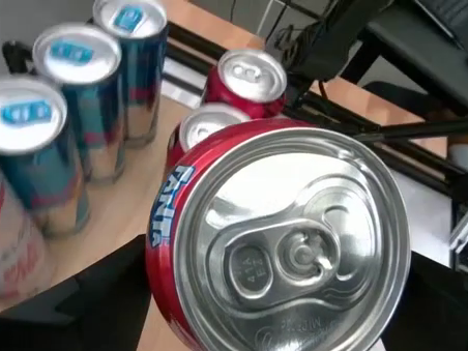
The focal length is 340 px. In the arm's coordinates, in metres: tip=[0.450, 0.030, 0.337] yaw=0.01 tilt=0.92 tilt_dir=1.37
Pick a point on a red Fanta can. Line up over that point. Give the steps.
Red Fanta can: at (289, 238)
Going straight down, the gripper lands at: (250, 248)
Gap right in the image ≈ -0.005 m (measured in the arm's xy plane; from this camera angle, the point appears right of the landing spot)
Gap up in the image ≈ -0.013 m (measured in the arm's xy plane; from this camera angle, the point appears above the landing spot)
Image right, in the arm's axes = (cos(yaw), sin(yaw)) = (cos(0.01), sin(0.01)) = (1.000, 0.010)
Image up, in the arm's axes = (-sin(yaw), cos(yaw)) = (-0.010, 1.000)
Move = gap right · image right + gap up · image up = -0.005 · (1.000, 0.010) + (-0.013) · (-0.010, 1.000) = (-0.005, -0.013) m
Goal = tip + move = (0.450, 0.030) + (-0.005, -0.013) = (0.445, 0.017) m
Distance to move = √((-0.005)² + (-0.013)²) = 0.014 m
Lined up already (within 0.02 m)? 0.014 < 0.02, so yes
